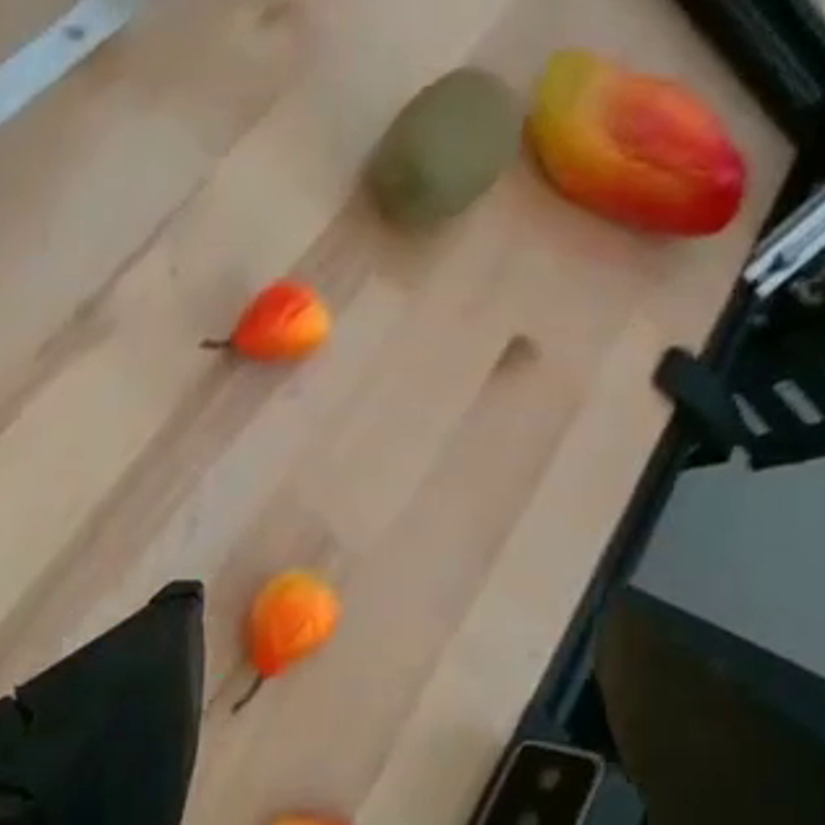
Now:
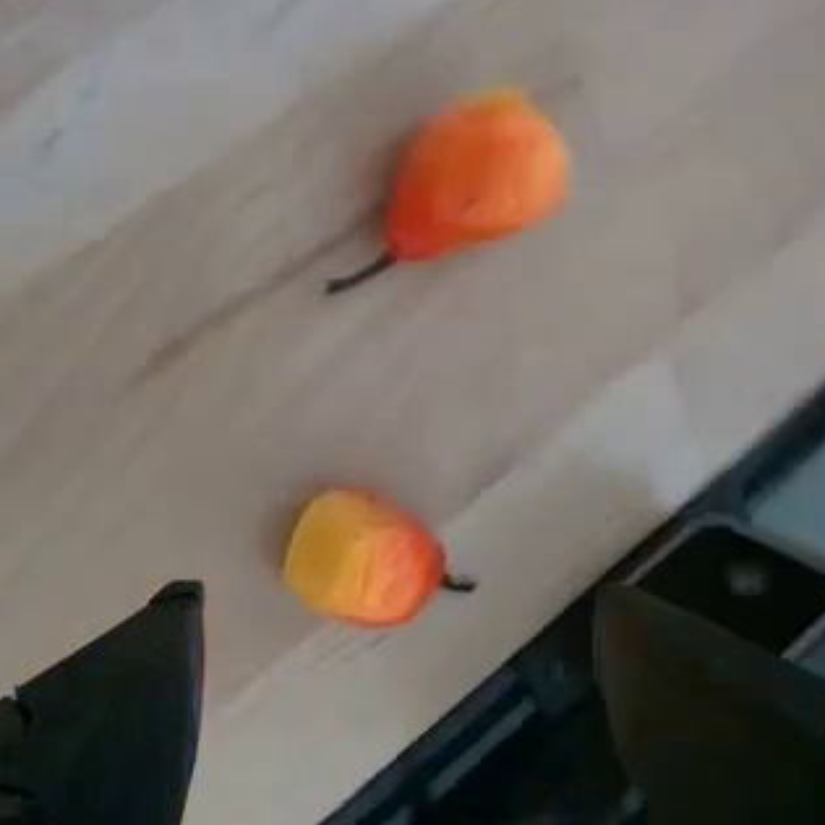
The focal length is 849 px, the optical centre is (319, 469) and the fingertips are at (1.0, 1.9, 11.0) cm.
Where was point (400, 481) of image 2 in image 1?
[317, 797]
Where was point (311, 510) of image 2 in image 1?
out of view
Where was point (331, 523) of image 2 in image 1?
out of view
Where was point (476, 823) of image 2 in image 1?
out of view
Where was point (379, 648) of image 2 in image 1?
out of view
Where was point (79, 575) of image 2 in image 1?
out of view
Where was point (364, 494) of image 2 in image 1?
[296, 817]
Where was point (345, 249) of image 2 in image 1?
[236, 681]
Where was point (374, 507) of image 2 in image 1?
[303, 823]
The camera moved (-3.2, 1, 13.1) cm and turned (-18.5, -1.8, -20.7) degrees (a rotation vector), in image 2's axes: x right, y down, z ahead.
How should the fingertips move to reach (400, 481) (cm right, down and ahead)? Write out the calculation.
In image 1: (317, 797)
Lens distortion: small
Without the rotation = (317, 797) rotated by (18.5, 1.8, 20.7) degrees = (282, 498)
Parallax in x = 282 − 400 = -118 px
Pixels from centre = 282 − 319 = -37 px
Depth = (focal length × move right − pixels from centre × move ahead) / parallax = (849 × (-3.2) − (-37) × 13.1) / (-118) = (-2716.8 − (-484.7)) / (-118) = -2232.1 / (-118) = 18.9 cm
Right of the camera = (x − centre x) × depth / focal length = (400 − 319) × 18.9 / 849 = 1.8 cm
Down from the camera = (y − centre y) × depth / focal length = (481 − 469) × 18.9 / 849 = 0.3 cm
From the fingertips = (right, down, depth) − fingertips = (1.8, 0.3, 18.9) − (1.0, 1.9, 11.0) = (0.8, -1.6, 7.9) cm
Between the fingers? no
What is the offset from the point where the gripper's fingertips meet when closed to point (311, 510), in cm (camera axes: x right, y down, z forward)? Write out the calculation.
In image 1: out of view, so can't triangulate
Depth by eye ≈ 17.1 cm
Right of the camera = (x − centre x) × depth / focal length = (311 − 319) × 17.1 / 849 = -0.2 cm
Down from the camera = (y − centre y) × depth / focal length = (510 − 469) × 17.1 / 849 = 0.8 cm
From the fingertips = (right, down, depth) − fingertips = (-0.2, 0.8, 17.1) − (1.0, 1.9, 11.0) = (-1.2, -1.1, 6.1) cm
Between the fingers? no
